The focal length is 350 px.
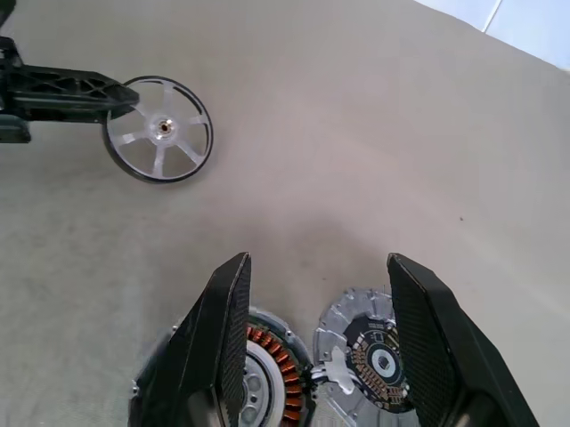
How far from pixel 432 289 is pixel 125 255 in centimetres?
21.3

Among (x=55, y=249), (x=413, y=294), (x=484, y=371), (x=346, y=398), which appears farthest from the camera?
(x=55, y=249)

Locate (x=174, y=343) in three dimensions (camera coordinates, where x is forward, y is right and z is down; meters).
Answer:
(0.068, -0.021, 0.026)

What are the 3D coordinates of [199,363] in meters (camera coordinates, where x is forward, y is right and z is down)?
(0.063, -0.015, 0.028)

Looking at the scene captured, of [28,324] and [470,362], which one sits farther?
[28,324]

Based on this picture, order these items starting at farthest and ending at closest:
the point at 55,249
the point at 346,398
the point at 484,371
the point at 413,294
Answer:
the point at 55,249 → the point at 346,398 → the point at 413,294 → the point at 484,371

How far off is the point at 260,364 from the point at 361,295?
2.96 inches

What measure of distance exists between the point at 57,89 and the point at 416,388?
0.232m

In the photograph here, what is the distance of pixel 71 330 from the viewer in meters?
0.204

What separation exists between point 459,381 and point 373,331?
15.5cm

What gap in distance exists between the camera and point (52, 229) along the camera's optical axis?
0.246 metres

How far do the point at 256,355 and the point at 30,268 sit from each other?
6.36 inches

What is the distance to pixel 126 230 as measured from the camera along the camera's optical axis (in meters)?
0.251

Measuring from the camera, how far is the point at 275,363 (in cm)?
18.1

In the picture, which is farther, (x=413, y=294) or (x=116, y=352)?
(x=116, y=352)

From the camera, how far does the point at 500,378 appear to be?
0.062 metres

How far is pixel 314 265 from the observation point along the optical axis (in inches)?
9.80

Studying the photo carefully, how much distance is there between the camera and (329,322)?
0.197 metres

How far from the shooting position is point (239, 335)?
7.9 cm

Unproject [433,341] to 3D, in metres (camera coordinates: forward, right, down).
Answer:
(0.072, 0.031, 0.027)

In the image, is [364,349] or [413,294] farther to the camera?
[364,349]

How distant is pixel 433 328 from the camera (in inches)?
2.84

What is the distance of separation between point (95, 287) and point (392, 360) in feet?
0.617
